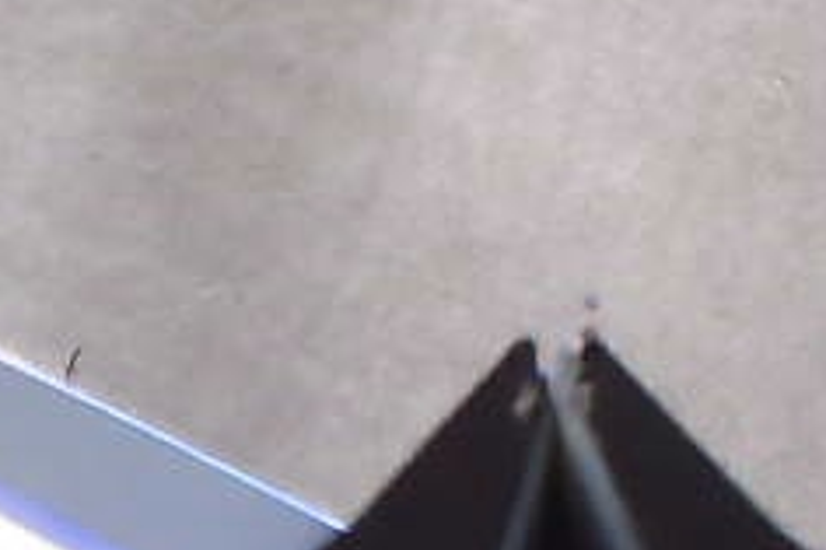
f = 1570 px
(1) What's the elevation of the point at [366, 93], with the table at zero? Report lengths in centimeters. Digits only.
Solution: 0.0
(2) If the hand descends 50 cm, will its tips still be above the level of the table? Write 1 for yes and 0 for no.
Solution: 0
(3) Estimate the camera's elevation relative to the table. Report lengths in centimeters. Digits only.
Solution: 38.2
